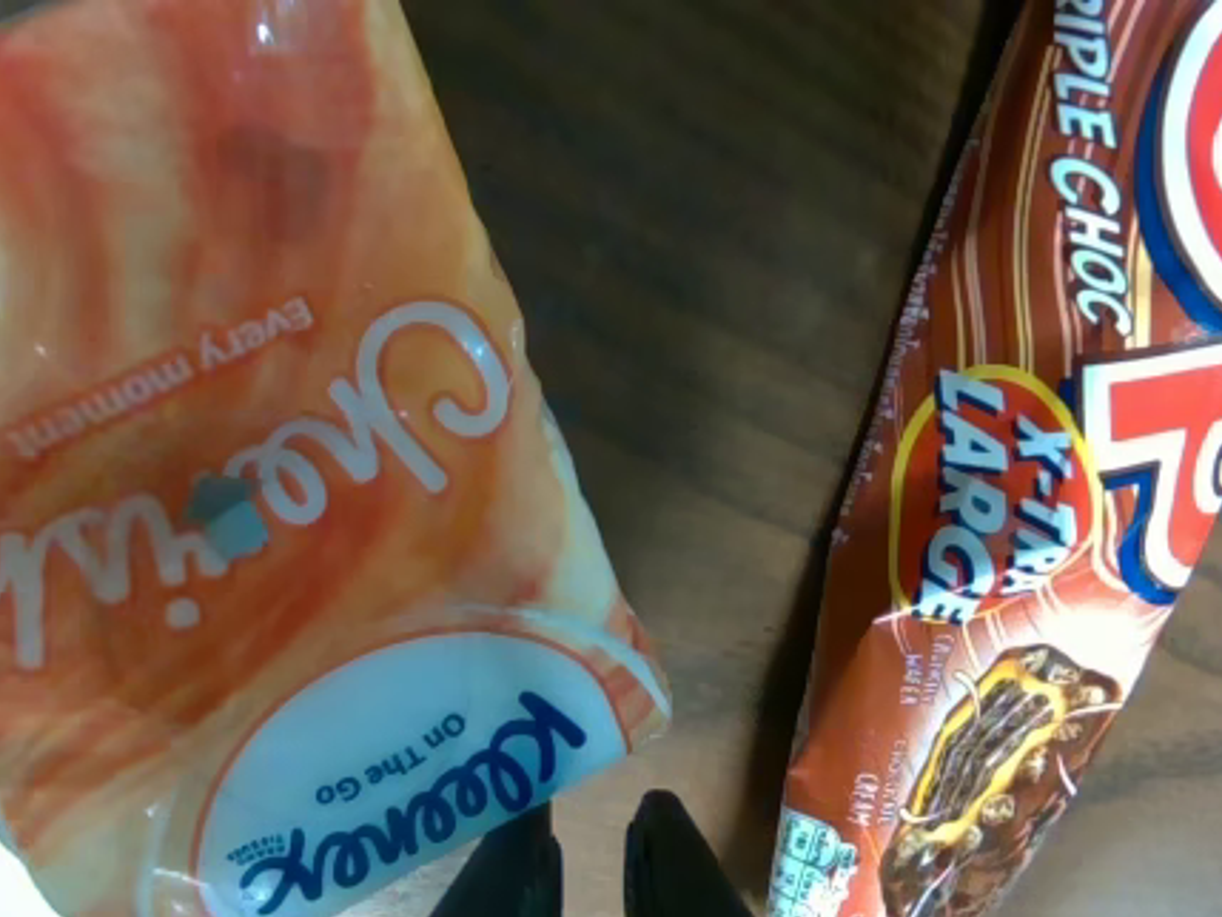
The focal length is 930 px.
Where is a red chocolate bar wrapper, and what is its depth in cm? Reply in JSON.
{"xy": [1115, 283], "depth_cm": 9.3}
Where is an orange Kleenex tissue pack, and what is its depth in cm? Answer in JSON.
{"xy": [109, 417], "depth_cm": 6.7}
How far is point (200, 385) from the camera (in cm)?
6.8
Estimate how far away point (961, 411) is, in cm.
10.5
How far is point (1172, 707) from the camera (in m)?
0.153
